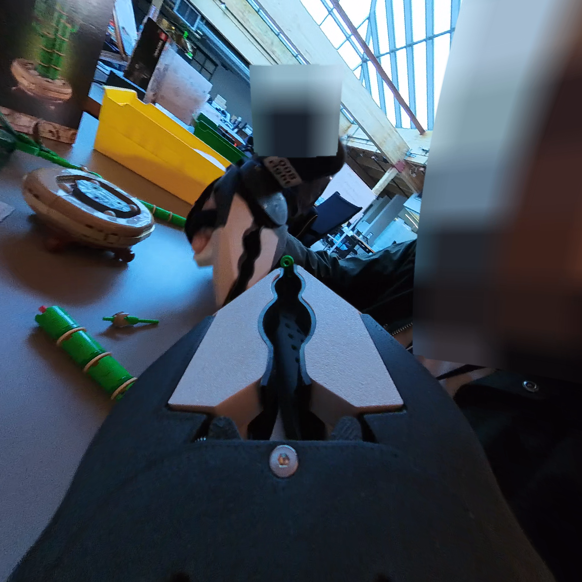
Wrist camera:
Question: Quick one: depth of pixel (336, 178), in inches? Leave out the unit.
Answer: 147

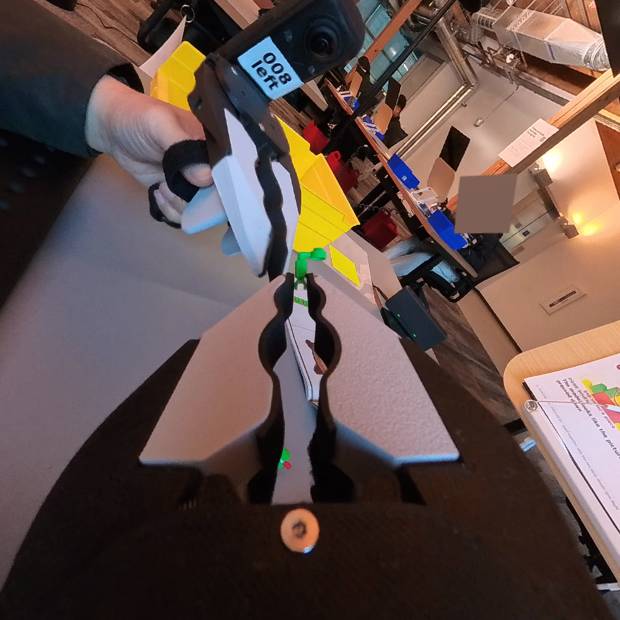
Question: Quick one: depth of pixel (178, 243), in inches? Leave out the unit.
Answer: 13

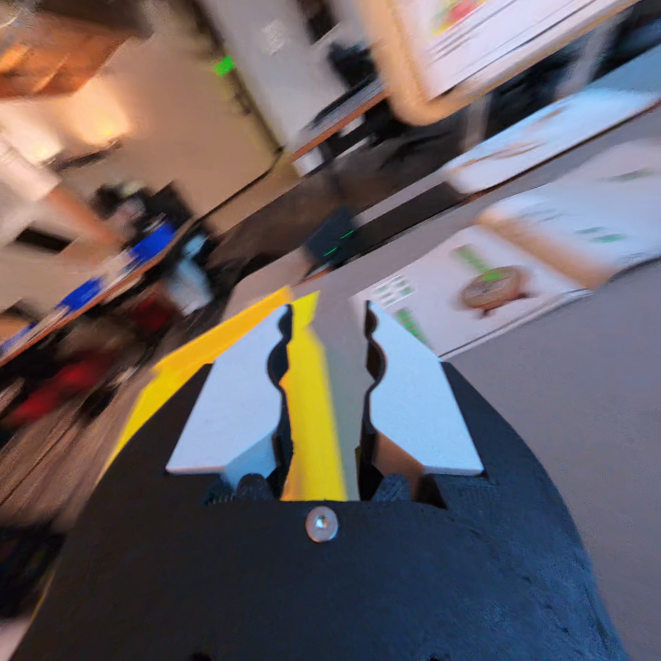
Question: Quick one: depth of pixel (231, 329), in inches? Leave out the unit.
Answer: 14

